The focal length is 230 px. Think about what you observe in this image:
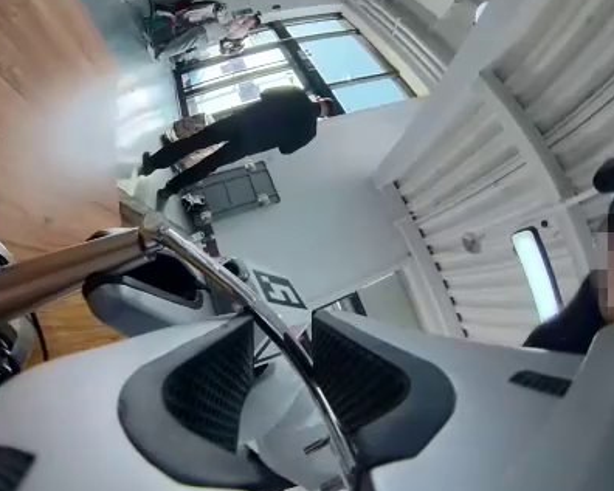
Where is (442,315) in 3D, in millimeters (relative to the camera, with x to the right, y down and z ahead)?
(1748, 943, 2895)

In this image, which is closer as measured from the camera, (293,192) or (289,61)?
(293,192)

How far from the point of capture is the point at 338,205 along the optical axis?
3072 mm

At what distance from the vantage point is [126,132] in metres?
1.415

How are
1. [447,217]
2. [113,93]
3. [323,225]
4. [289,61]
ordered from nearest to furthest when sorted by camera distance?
1. [113,93]
2. [447,217]
3. [323,225]
4. [289,61]

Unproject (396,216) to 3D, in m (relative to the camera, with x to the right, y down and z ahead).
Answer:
(1.198, -0.369, 3.067)

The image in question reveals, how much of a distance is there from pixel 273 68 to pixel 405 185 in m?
3.413

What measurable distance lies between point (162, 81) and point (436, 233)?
448.6 centimetres

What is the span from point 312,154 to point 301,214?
2.983 feet

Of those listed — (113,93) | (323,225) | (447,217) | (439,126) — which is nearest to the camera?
(113,93)

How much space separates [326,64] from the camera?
3.875m

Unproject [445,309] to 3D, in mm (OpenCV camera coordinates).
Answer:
(1798, 870, 2906)

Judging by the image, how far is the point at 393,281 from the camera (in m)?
3.246

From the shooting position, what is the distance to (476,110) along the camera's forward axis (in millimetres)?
1504

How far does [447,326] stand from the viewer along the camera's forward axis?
2875 mm

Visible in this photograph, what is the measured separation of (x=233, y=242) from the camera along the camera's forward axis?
2.820 m

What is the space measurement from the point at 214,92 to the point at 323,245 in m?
3.441

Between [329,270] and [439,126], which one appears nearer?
[439,126]

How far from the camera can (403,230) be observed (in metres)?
3.019

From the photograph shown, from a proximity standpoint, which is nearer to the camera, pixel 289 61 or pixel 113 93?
pixel 113 93

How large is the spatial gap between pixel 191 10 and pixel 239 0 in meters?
1.444

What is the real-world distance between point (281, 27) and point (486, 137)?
5.197 metres

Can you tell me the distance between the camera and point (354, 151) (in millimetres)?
3220
